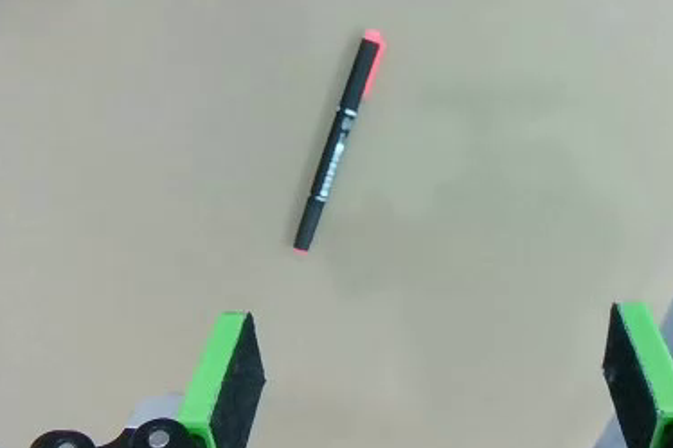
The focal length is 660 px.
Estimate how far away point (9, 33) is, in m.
0.338
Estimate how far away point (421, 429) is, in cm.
40.0
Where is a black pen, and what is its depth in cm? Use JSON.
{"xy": [364, 67], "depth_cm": 37.0}
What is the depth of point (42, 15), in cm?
34.1
